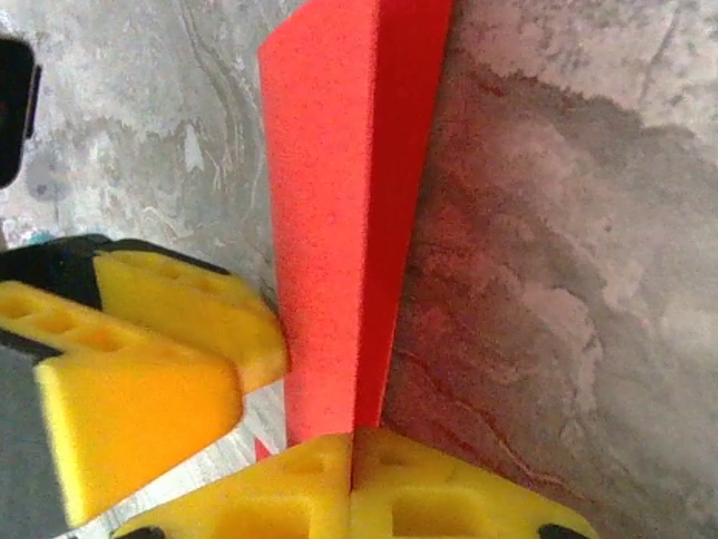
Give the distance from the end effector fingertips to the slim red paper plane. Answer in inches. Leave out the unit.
1.8

